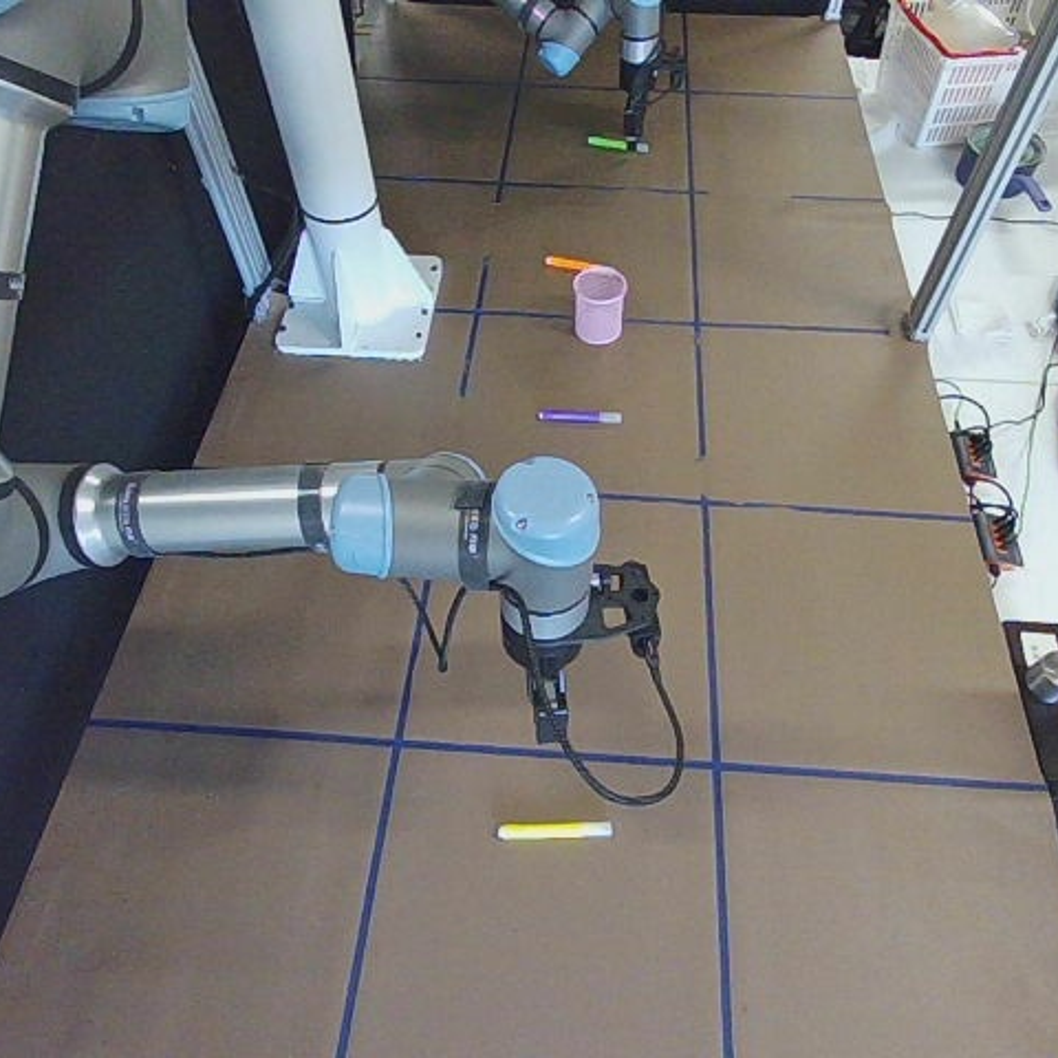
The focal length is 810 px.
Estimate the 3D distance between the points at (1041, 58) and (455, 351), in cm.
93.4
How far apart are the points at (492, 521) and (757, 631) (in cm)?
64.6
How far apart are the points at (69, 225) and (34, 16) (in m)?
0.593
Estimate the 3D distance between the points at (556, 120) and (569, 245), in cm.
45.8
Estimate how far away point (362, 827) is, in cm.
96.5
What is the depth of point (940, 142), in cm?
196.8
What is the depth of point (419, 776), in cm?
100.1
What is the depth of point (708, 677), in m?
1.071
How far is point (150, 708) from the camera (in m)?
1.051
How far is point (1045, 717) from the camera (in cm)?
107.8
